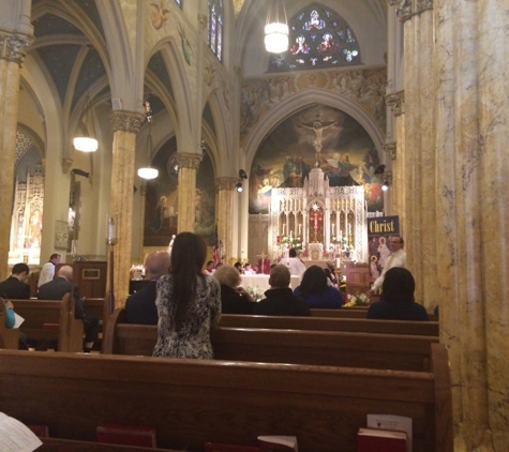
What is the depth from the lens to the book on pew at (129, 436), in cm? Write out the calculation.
Opposite edges: (95, 432), (156, 438)
Actual size across the line of sight ≈ 24.5 cm
Apparent size = √((156 - 95)² + (438 - 432)²) = 61 px
Focal length ≈ 510 px
Distance from the camera = focal length × actual size / apparent size = 510 × 24.5 / 61 = 204.8 cm
